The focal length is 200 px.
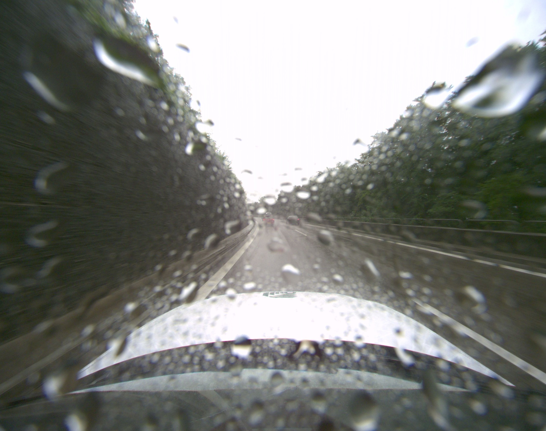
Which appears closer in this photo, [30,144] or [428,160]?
[30,144]

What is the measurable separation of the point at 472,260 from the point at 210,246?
9757 mm

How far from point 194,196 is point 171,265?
13.6 ft

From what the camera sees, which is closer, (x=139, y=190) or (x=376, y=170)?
(x=139, y=190)

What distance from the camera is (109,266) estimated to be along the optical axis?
150 inches

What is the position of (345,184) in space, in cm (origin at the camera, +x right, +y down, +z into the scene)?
(1568, -677, 4691)

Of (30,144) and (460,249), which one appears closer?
(30,144)

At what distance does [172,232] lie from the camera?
21.1 feet

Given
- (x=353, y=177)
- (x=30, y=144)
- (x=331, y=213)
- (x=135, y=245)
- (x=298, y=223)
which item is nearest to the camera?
(x=30, y=144)

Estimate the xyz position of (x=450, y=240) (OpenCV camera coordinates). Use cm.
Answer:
(797, 118, 936)

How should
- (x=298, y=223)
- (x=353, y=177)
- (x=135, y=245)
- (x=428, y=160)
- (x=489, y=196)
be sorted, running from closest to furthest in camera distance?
1. (x=135, y=245)
2. (x=489, y=196)
3. (x=428, y=160)
4. (x=298, y=223)
5. (x=353, y=177)

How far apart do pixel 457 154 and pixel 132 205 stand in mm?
26801

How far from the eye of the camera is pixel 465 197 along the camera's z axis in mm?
18010

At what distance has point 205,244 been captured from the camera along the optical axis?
29.1 feet

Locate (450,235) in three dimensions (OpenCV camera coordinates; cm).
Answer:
(800, 97, 941)

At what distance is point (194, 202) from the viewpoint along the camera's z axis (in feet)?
28.9

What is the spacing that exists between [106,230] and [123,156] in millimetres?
2043

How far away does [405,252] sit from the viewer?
8.31 metres

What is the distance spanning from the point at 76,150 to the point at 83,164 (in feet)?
0.84

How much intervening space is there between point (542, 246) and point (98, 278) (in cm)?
1141

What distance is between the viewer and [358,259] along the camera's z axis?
7.10 m

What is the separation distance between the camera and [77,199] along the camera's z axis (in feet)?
11.6

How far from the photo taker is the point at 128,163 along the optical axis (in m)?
5.21
